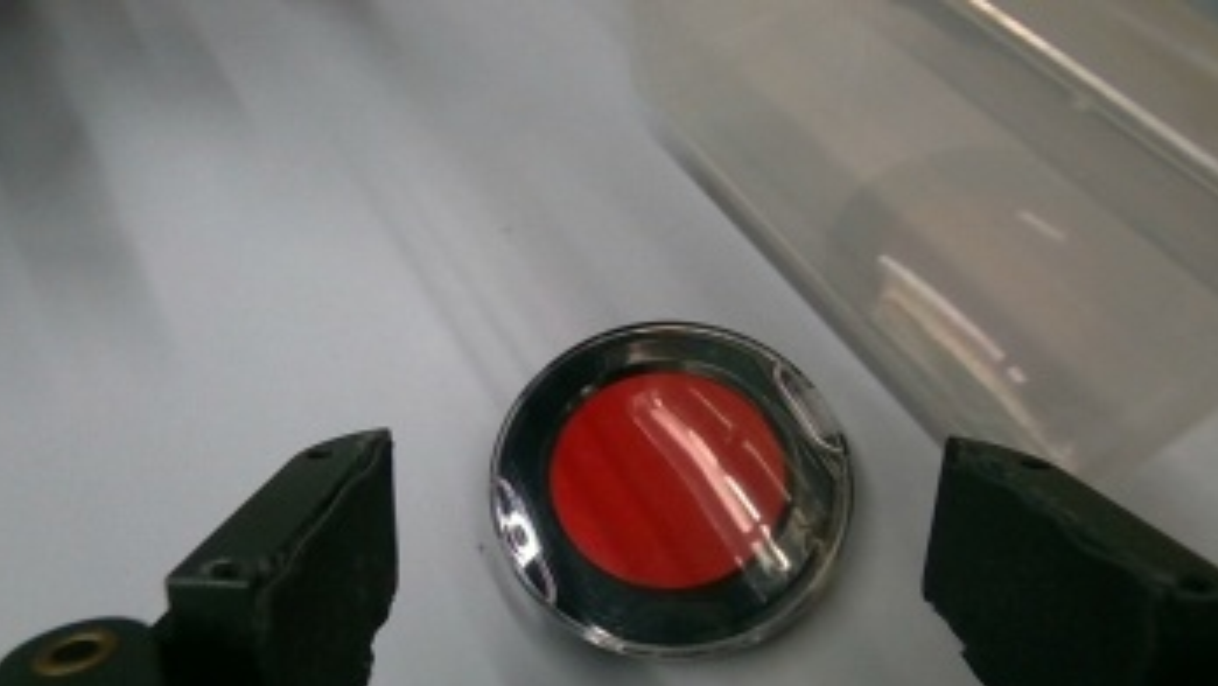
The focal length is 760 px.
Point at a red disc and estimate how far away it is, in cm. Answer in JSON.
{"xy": [673, 484], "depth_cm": 13.1}
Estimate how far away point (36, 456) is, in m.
0.153
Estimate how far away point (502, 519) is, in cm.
13.2
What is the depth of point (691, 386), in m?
0.139
